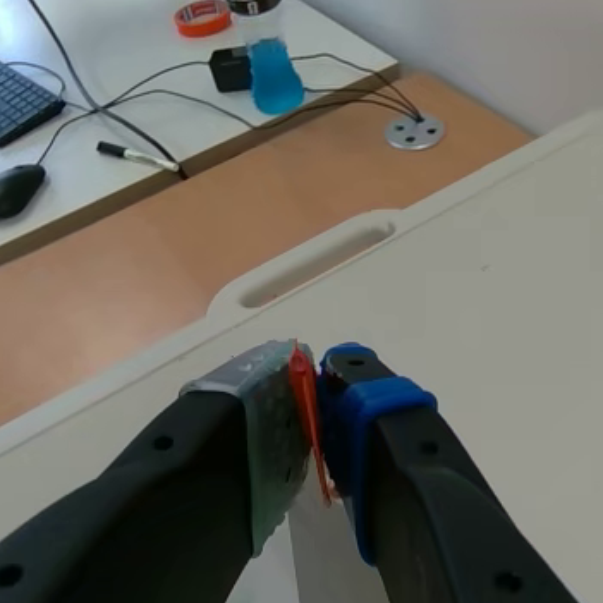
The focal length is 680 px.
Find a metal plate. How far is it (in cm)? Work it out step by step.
Position in the image: (411, 134)
Endpoints: (385, 137), (443, 129)
Size in pixels = √((443 - 385)² + (137 - 129)²) = 59 px
Actual size ≈ 7.4 cm
Distance from the camera = focal length × actual size / size in pixels = 680 × 7.4 / 59 = 85.3 cm
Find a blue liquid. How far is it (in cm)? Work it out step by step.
Position in the image: (277, 86)
Endpoints: (253, 82), (294, 69)
Size in pixels = √((294 - 253)² + (82 - 69)²) = 43 px
Actual size ≈ 5.7 cm
Distance from the camera = focal length × actual size / size in pixels = 680 × 5.7 / 43 = 90.1 cm
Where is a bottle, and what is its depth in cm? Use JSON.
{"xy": [265, 31], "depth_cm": 84.2}
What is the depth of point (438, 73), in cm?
91.5
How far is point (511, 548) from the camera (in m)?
0.07
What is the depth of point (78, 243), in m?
0.79
